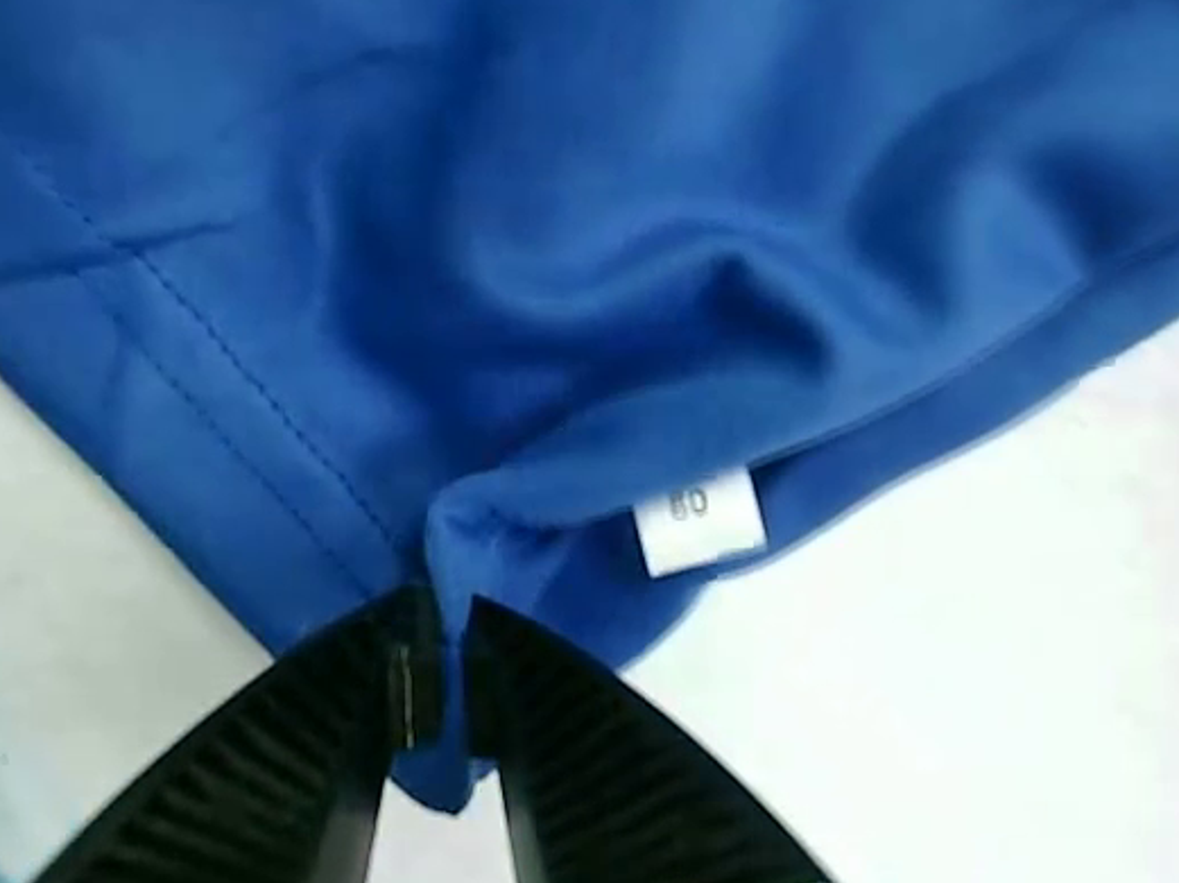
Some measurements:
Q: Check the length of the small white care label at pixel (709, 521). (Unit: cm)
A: 1.5 centimeters
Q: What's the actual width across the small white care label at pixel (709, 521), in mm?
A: 10 millimeters
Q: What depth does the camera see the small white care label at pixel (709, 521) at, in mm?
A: 127 millimeters
